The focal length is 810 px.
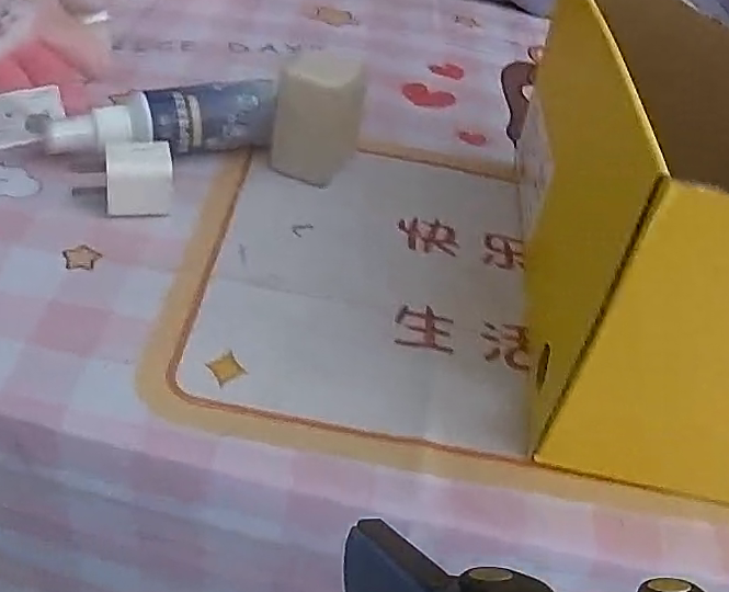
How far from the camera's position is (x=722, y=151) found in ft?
1.36

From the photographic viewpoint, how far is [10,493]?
0.27m

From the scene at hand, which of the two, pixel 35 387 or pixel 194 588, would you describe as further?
pixel 194 588

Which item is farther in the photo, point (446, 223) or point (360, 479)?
point (446, 223)

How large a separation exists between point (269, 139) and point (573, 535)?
0.778ft

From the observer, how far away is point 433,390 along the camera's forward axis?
0.975ft

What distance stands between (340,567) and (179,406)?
7.7 centimetres

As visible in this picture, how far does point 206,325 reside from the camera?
0.30m

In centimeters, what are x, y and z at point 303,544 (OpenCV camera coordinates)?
(-1.8, 8.1, 26.2)

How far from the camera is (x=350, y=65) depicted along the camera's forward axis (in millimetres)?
381

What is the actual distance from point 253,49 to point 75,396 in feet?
1.00

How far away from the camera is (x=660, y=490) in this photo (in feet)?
0.91

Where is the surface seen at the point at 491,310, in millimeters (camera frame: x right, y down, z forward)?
(53, 6, 339)

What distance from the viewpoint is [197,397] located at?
0.27 m

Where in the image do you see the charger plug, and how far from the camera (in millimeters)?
(135, 180), 332 millimeters

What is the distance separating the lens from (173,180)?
37.1 cm

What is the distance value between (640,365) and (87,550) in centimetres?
20.8

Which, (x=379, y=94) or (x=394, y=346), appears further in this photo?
(x=379, y=94)
